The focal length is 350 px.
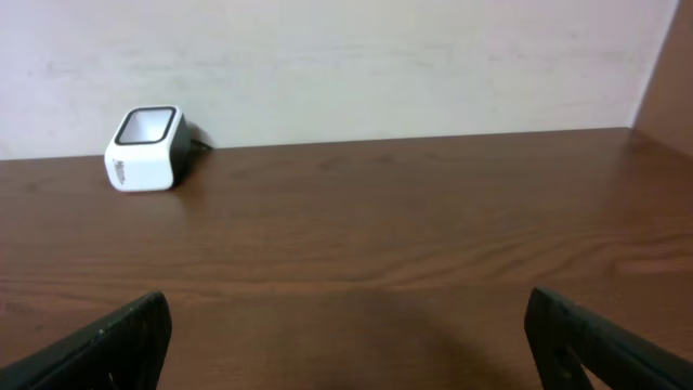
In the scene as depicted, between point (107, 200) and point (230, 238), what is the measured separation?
0.211m

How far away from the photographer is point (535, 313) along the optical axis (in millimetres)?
91

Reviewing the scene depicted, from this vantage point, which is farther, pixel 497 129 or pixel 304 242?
pixel 497 129

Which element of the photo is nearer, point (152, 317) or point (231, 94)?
point (152, 317)

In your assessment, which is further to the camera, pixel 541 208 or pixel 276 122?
pixel 276 122

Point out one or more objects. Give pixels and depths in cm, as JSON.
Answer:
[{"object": "scanner", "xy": [145, 148], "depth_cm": 45.6}]

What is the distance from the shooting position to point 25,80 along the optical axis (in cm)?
52.1

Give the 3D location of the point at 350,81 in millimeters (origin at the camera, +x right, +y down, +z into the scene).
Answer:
(11, -173, 545)

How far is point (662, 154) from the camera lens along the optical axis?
0.513 meters

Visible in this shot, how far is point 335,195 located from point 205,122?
26.9 centimetres

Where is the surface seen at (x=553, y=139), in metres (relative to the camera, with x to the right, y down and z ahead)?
(0.344, -0.089, 0.570)

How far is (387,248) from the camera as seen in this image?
360mm

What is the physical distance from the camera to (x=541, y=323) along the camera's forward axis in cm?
8.8

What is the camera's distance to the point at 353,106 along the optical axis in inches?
22.21

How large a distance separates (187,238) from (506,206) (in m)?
0.367

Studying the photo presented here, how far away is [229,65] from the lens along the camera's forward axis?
523mm

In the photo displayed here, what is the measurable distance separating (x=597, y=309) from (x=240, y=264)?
1.043ft

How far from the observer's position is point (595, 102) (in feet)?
1.908
